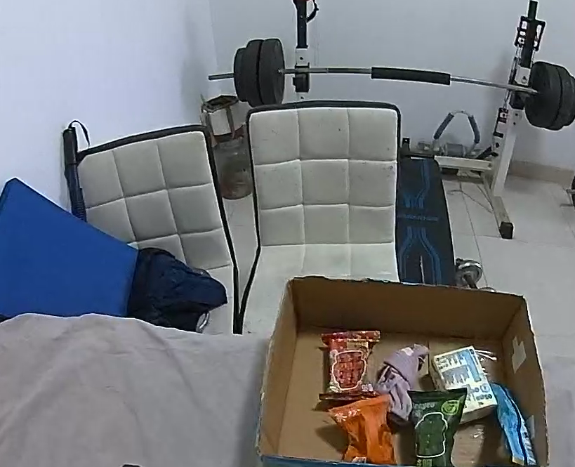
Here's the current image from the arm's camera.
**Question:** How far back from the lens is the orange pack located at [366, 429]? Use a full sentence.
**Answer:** The orange pack located at [366, 429] lies at roughly 45.5 cm from the camera.

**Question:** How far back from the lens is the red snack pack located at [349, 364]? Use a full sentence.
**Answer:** The red snack pack located at [349, 364] lies at roughly 54.7 cm from the camera.

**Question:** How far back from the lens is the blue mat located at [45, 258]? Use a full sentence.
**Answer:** The blue mat located at [45, 258] lies at roughly 84.3 cm from the camera.

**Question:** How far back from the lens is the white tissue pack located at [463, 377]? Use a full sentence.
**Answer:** The white tissue pack located at [463, 377] lies at roughly 49.1 cm from the camera.

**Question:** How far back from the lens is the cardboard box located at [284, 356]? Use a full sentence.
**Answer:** The cardboard box located at [284, 356] lies at roughly 54.9 cm from the camera.

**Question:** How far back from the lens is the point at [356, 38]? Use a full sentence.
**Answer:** The point at [356, 38] lies at roughly 191.4 cm from the camera.

